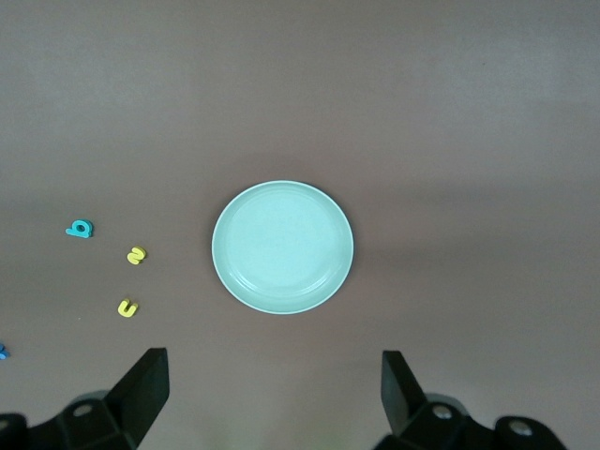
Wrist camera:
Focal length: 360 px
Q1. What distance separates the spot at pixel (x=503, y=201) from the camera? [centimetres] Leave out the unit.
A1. 52.5

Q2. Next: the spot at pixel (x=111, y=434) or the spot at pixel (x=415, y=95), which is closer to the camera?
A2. spot at pixel (x=111, y=434)

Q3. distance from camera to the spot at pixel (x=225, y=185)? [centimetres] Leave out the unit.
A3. 50.6

